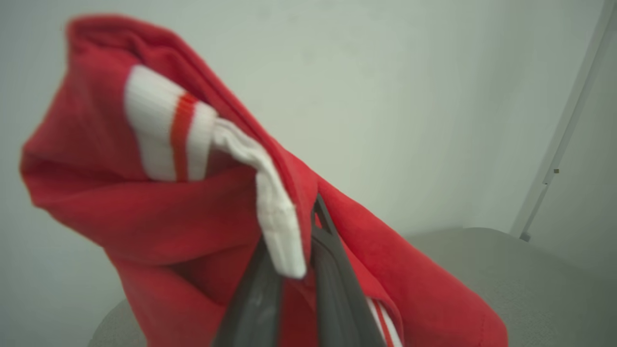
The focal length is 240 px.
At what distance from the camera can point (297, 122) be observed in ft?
1.27

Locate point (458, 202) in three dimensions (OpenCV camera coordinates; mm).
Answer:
(403, 35, 628)

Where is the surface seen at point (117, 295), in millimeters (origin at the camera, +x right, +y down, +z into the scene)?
(-325, 181, 385)

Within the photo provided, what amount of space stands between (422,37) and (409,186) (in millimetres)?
296

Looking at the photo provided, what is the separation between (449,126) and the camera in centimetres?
51.6

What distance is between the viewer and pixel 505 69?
50.3 centimetres

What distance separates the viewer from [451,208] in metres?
0.63

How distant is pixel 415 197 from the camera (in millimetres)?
567

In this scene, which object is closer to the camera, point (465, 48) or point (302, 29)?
point (302, 29)

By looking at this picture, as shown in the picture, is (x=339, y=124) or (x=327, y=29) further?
(x=339, y=124)

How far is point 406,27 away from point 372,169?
0.25m

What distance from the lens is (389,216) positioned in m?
0.56

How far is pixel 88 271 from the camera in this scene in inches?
13.82

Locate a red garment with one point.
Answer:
(183,222)

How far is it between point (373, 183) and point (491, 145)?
1.143 feet

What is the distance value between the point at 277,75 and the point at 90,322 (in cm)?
52.0

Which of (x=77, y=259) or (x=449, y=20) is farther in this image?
(x=449, y=20)

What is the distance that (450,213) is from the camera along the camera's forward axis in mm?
636
